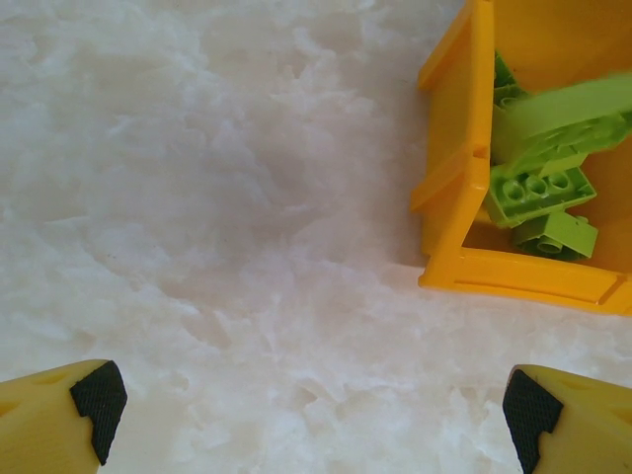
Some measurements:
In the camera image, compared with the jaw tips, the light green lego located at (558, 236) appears higher.
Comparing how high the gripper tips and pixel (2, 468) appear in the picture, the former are higher.
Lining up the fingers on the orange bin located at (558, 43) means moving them 15.8 cm to the right and 7.7 cm up.
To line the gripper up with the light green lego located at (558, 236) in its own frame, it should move 14.1 cm to the right and 2.3 cm down.
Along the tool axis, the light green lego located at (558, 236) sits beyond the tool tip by 13.2 cm.
